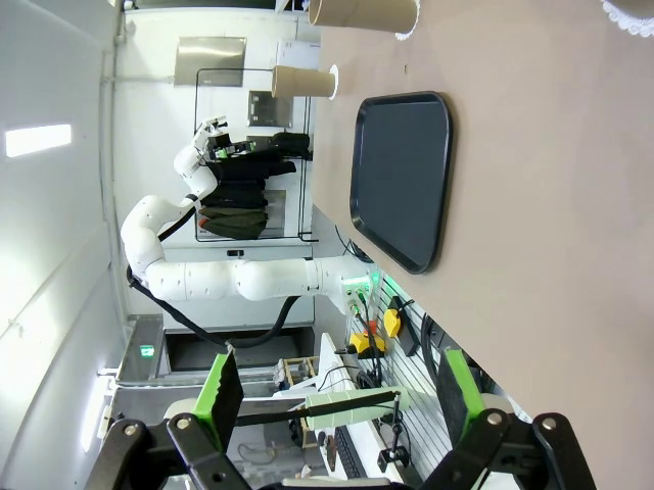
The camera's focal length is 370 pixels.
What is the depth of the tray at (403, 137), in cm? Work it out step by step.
Actual size ~ 26.5 cm
Opposite edges: (393, 258), (407, 94)
Size in the image = sqrt((407 - 393)**2 + (258 - 94)**2) = 165 px
Distance from the camera = focal length * actual size / size in the image = 370 * 26.5 / 165 = 59.4 cm
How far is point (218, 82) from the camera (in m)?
3.84
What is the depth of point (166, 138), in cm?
388.0
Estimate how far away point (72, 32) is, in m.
2.25
